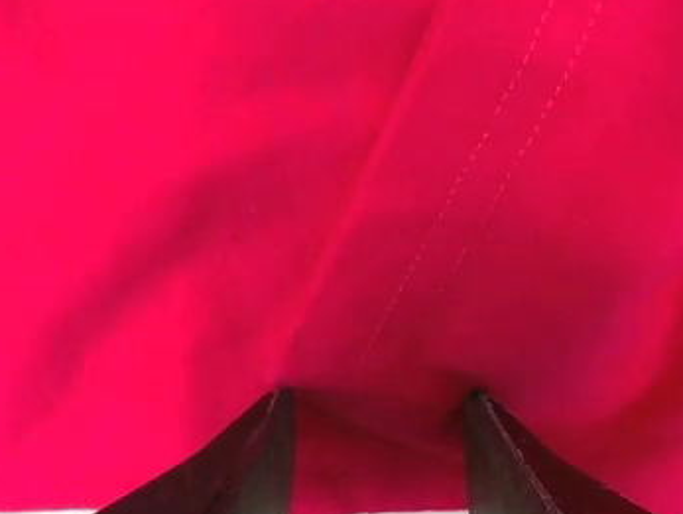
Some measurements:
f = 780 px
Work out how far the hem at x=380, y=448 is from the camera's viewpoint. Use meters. 0.154 m
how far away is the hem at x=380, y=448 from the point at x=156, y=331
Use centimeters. 5.0 cm
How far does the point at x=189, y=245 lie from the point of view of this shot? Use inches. 5.6 in
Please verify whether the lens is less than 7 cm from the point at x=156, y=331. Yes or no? No
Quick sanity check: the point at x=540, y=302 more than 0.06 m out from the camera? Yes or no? Yes
